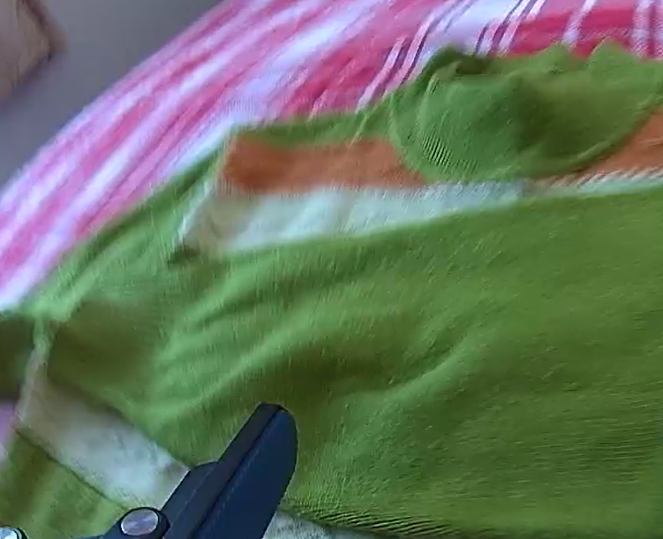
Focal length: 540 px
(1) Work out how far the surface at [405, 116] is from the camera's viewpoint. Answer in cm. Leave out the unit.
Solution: 27.3
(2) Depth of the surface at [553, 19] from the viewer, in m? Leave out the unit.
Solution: 0.295
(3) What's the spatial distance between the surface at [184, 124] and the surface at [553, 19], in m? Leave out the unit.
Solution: 0.317
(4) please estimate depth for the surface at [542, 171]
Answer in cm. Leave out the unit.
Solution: 19.8
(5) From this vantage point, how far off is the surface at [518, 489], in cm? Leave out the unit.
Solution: 11.4
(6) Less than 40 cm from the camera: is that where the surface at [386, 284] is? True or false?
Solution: True.
